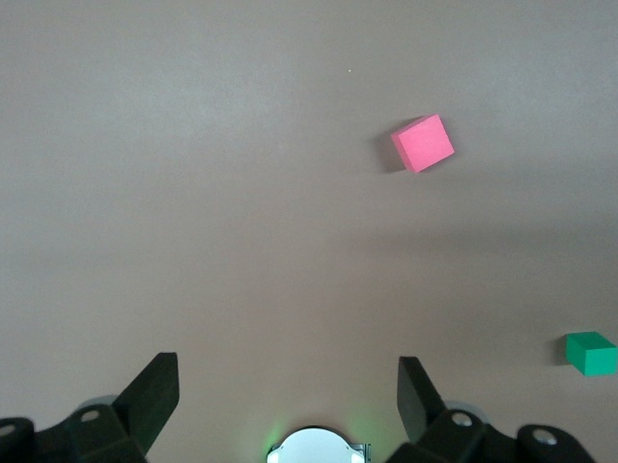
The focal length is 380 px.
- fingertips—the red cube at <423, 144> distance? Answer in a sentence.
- The red cube at <423, 144> is located 42.6 centimetres from the end effector's fingertips.
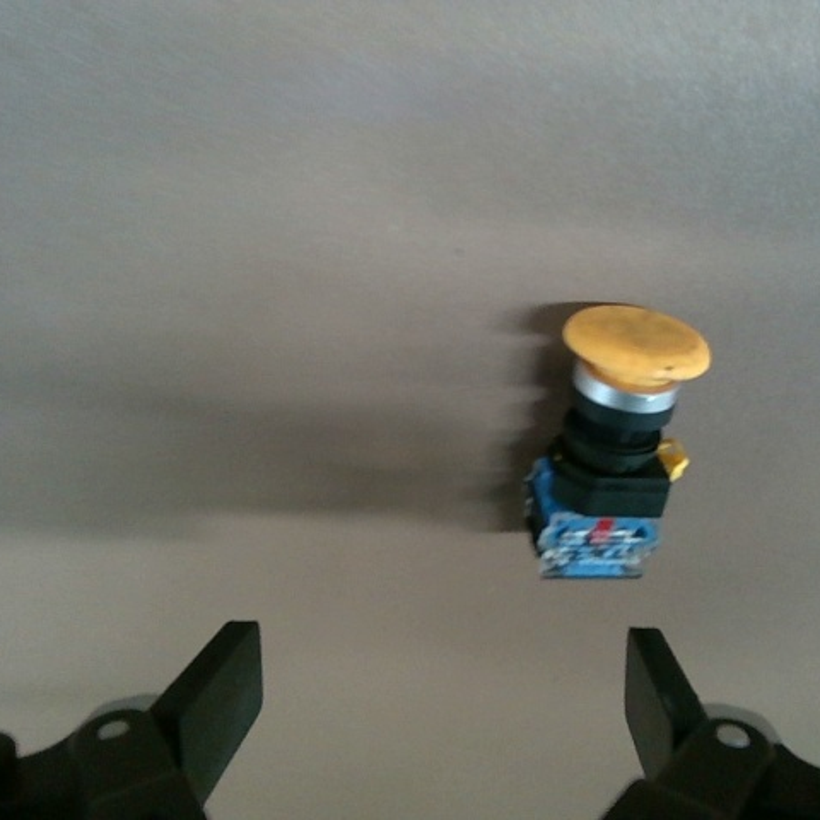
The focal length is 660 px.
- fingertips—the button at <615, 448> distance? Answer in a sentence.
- The button at <615, 448> is located 7.4 centimetres from the end effector's fingertips.
